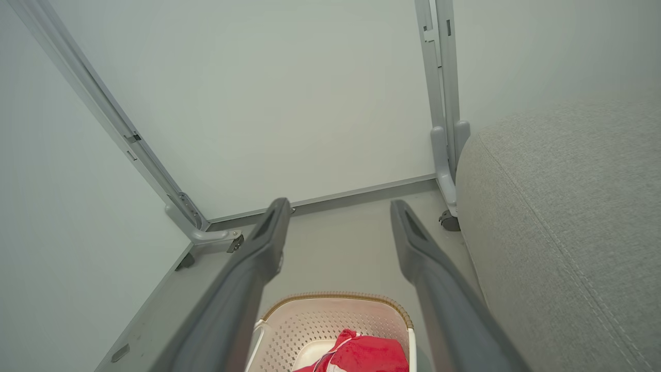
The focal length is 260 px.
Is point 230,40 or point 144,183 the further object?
point 144,183

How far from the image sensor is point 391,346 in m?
0.445

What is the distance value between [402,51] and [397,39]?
31 millimetres

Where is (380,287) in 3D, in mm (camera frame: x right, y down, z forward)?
(129, 256, 639)

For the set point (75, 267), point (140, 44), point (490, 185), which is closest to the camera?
point (490, 185)

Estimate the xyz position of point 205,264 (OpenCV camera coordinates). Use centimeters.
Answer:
(-47.4, 30.4, 96.6)

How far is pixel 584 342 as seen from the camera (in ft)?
0.637

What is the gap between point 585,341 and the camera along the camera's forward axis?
0.635 feet

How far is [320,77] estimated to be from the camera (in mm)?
708

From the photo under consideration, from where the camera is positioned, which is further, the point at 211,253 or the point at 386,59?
the point at 211,253

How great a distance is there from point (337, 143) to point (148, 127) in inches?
25.79

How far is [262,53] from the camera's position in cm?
69.0

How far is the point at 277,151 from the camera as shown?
2.793 ft

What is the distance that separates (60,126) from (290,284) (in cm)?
75.3

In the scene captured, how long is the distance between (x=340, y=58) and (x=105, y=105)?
764mm

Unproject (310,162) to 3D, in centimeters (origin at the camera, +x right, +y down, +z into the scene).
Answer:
(-6.3, -7.9, 86.1)

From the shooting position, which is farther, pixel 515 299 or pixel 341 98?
pixel 341 98

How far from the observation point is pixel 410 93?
2.296 ft

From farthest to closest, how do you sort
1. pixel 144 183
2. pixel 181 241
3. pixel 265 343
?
pixel 181 241, pixel 144 183, pixel 265 343

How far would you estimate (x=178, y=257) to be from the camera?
900mm

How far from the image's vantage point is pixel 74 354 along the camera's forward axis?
57.4cm

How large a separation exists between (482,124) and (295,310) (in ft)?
2.284

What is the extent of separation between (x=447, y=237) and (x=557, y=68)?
513 mm
